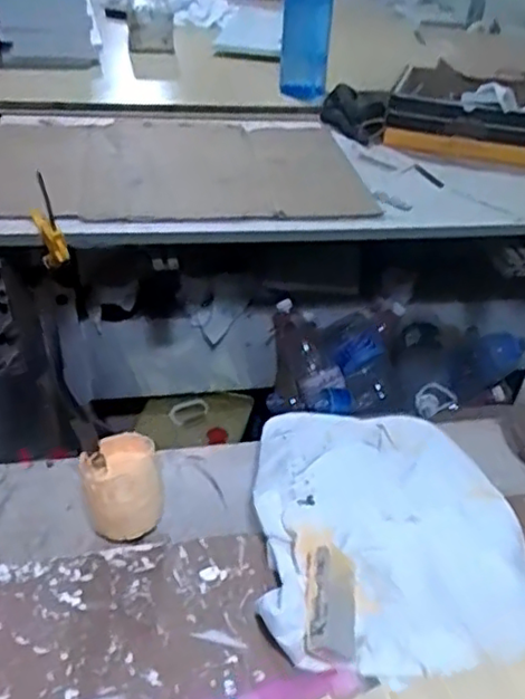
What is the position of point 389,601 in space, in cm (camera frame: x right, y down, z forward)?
(8.9, 17.8, 48.1)

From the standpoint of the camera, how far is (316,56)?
168.6cm

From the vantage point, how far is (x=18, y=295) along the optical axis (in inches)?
56.51

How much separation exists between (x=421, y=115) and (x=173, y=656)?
1.193m

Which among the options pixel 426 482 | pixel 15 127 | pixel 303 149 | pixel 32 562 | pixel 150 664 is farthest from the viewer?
pixel 15 127

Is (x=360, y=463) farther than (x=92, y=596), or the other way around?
(x=360, y=463)

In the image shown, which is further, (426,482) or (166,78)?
(166,78)

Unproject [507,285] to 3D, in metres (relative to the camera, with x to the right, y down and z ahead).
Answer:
(0.577, -0.149, 1.668)

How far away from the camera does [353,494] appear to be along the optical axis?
0.559m

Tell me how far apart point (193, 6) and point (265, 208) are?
1276 millimetres

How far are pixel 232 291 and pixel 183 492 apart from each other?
1.018 meters

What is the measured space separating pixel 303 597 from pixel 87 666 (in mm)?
148

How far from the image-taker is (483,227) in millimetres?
1191

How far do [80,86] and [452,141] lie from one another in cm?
90.7

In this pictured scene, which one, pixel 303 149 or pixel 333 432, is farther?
pixel 303 149

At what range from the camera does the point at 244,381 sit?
1.649 m

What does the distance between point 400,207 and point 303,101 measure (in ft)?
1.858

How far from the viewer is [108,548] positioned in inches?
20.89

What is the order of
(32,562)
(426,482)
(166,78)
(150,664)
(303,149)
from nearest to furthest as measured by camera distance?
1. (150,664)
2. (32,562)
3. (426,482)
4. (303,149)
5. (166,78)

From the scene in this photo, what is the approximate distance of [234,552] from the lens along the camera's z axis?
1.745 feet

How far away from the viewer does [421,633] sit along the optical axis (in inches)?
18.35

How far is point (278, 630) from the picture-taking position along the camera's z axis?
1.423 ft

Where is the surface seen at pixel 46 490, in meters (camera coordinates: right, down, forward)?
(-0.182, 0.119, 0.590)
